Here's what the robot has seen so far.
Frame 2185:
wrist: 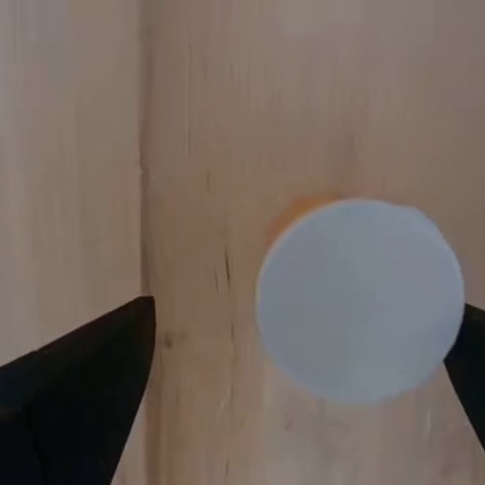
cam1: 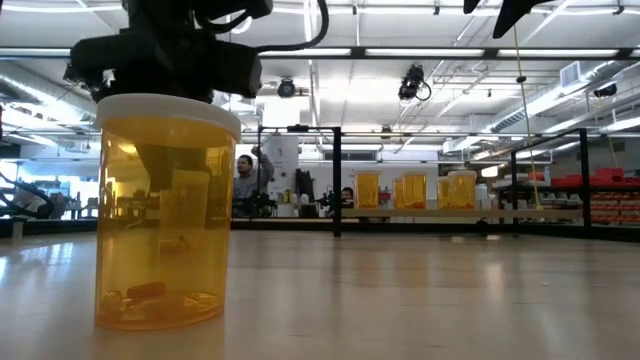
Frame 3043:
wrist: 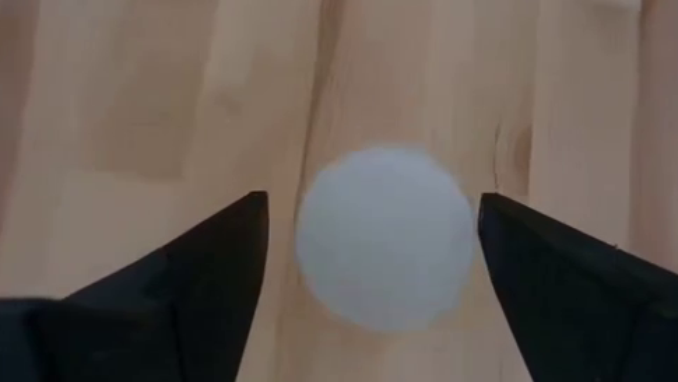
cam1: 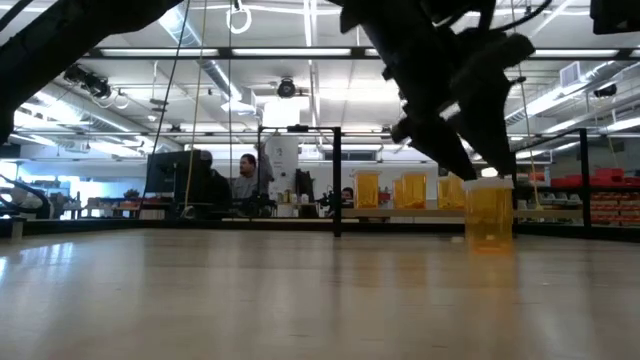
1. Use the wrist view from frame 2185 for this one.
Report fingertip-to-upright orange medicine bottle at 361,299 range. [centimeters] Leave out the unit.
2.0
